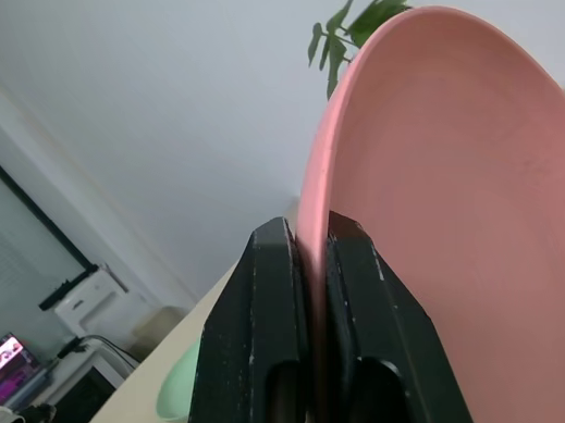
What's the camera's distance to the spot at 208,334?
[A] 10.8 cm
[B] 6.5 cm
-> B
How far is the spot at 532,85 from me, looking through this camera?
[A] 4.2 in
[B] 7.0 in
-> B
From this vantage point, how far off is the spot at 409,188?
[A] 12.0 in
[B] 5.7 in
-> B
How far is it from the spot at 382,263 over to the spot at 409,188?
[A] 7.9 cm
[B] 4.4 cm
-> A
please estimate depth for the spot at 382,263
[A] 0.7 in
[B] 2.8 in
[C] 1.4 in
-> B
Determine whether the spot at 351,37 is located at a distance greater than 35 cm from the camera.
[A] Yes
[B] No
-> A
